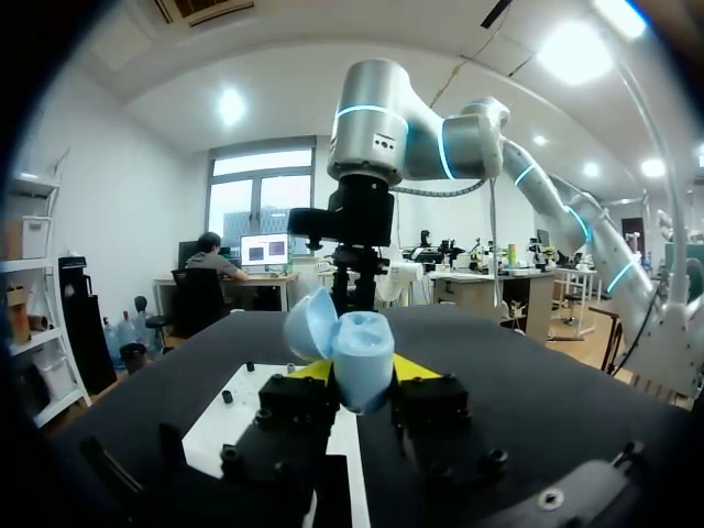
is the point at (513,384) more distant from the lens than the light blue earbud case at (355,338)
Write 1 for yes and 0 for no.
1
is the point at (259,281) more distant from the lens than the point at (200,274)
Write 1 for yes and 0 for no.
1
is the point at (556,329) more distant from the lens than the point at (402,232)
Write 1 for yes and 0 for no.
0
is the point at (560,274) more distant from the lens than the point at (490,338)
Write 1 for yes and 0 for no.
1
